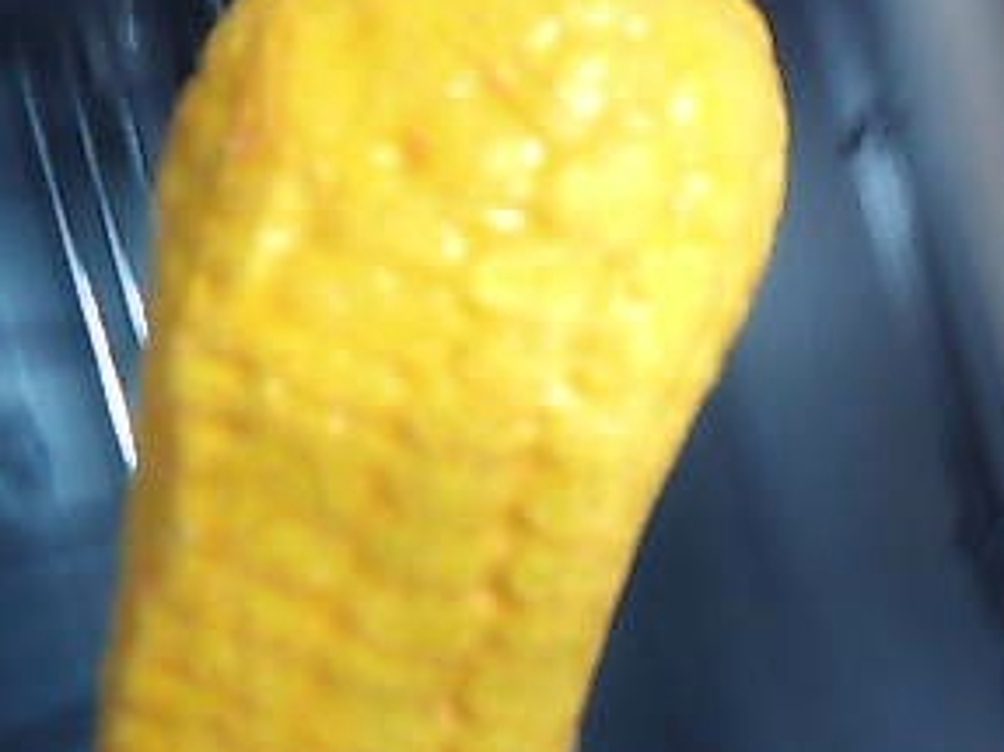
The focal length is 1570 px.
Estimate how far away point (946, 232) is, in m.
0.152
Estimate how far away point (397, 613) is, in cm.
9.4
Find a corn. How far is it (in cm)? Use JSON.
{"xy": [470, 187], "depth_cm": 8.7}
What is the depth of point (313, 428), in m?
0.091
